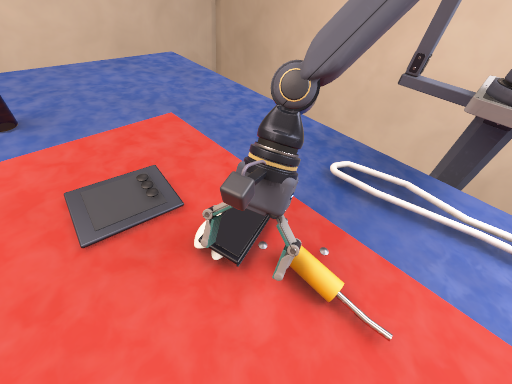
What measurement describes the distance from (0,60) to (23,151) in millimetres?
1771

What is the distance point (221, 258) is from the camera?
14.93 inches

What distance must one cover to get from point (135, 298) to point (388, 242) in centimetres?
45.3

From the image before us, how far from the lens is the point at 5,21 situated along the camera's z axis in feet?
5.014

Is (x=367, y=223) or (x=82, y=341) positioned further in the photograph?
(x=367, y=223)

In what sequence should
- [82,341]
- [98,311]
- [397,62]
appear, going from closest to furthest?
[82,341]
[98,311]
[397,62]

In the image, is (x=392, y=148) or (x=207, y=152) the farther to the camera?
(x=392, y=148)

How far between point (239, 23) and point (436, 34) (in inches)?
90.82

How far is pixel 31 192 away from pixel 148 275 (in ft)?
0.964

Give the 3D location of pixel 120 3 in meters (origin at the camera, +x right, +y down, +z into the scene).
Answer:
(-1.080, -1.503, 1.895)

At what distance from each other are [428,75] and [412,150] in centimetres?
51.5

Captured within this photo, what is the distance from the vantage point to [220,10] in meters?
2.440

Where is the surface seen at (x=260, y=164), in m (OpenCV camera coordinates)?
(0.005, -0.031, 0.266)

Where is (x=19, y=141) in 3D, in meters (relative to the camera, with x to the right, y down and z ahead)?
(-0.571, -0.122, 0.574)

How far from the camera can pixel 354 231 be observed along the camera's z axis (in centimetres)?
48.1

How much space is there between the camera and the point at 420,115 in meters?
1.661

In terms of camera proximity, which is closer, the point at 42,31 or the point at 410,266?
the point at 410,266

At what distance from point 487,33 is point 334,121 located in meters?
1.029

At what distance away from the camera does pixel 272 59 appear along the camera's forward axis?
7.472ft

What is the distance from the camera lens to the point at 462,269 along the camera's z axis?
1.453ft

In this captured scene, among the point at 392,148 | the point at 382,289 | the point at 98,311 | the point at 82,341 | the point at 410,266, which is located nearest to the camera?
the point at 82,341

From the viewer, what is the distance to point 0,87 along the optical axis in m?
0.755

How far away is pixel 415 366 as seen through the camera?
0.984 ft
